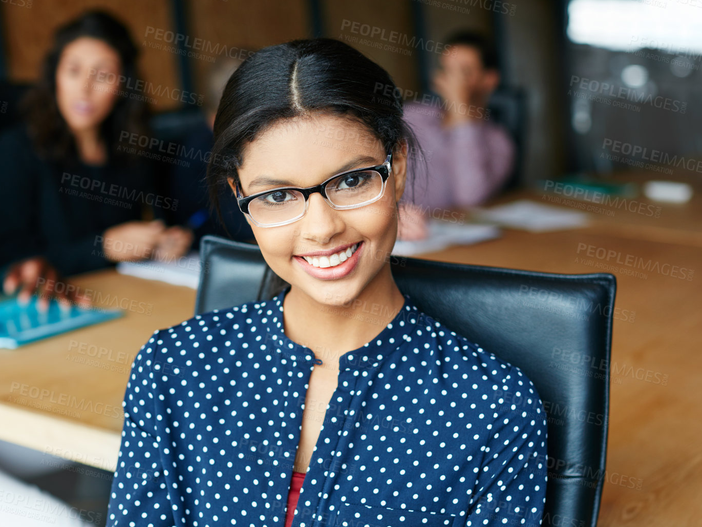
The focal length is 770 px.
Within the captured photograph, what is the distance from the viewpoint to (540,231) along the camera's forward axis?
245 centimetres

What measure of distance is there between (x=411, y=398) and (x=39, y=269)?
1080 mm

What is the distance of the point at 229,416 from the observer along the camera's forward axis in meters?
1.00

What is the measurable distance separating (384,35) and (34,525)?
16.1 feet

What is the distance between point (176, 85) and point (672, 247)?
2934mm

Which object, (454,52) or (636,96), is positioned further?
(636,96)

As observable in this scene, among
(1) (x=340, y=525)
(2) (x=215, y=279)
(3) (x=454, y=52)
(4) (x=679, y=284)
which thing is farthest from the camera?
(3) (x=454, y=52)

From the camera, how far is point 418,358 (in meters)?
0.99

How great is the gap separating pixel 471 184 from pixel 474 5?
401 centimetres

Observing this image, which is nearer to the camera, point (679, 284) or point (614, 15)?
point (679, 284)

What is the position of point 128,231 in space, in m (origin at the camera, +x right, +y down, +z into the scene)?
(-0.60, -0.09, 2.08)

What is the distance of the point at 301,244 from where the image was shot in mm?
925

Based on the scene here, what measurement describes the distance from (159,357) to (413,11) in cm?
539

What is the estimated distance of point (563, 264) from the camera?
2.05m

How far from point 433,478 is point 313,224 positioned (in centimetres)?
34

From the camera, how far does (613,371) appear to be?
4.84ft

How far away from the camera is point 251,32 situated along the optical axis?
15.6 feet

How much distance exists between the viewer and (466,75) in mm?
3092

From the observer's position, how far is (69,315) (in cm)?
164

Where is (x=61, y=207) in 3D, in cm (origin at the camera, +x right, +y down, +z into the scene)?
(-90, -17, 239)

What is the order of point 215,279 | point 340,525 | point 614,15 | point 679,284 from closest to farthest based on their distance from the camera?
1. point 340,525
2. point 215,279
3. point 679,284
4. point 614,15

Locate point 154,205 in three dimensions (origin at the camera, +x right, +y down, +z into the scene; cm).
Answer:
(-68, -20, 266)
